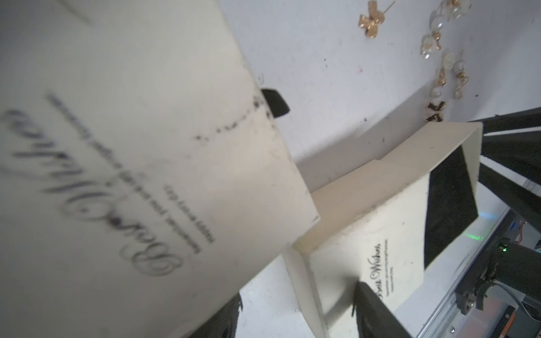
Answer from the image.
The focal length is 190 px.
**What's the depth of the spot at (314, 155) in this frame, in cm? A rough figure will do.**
11 centimetres

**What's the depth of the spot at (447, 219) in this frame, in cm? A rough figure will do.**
13 centimetres

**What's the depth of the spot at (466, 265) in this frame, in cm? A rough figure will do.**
28 centimetres

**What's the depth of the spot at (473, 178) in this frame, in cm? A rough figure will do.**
13 centimetres

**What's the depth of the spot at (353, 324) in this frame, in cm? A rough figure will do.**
9 centimetres

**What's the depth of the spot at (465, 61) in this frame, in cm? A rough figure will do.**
16 centimetres

